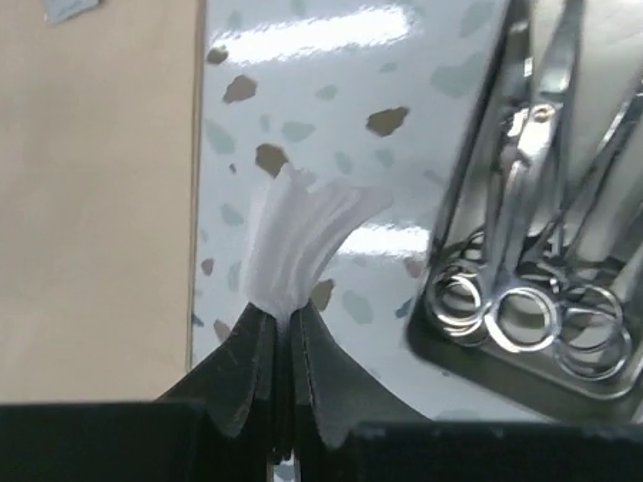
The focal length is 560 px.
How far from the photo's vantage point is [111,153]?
1.052ft

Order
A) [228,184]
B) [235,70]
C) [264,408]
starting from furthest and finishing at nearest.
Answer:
[228,184] → [235,70] → [264,408]

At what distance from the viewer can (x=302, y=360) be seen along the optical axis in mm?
98

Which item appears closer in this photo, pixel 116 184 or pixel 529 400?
pixel 529 400

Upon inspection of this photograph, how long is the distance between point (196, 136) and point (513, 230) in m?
0.164

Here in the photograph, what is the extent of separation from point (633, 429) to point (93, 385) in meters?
0.415

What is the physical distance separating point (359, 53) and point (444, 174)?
2.45 inches

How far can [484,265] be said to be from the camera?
225 millimetres

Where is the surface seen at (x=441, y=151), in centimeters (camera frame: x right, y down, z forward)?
(4.9, -3.7, 23.4)

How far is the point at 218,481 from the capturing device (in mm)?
46

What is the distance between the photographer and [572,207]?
0.694 ft

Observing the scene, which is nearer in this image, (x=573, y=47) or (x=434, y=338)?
(x=573, y=47)

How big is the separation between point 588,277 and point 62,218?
308 mm

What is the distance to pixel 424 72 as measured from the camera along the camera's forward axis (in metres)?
0.228

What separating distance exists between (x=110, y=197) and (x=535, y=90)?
9.52 inches

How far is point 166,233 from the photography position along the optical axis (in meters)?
0.319

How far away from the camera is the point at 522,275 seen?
0.719 feet

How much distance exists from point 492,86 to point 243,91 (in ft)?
0.383

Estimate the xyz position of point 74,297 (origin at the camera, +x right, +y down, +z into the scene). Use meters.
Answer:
(-0.170, 0.039, 0.376)

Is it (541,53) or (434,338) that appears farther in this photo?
(434,338)

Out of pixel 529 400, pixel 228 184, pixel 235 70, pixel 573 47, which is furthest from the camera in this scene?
pixel 228 184

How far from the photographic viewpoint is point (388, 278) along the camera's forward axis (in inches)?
10.33

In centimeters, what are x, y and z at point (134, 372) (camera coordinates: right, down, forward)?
(-12.5, 8.8, 36.7)
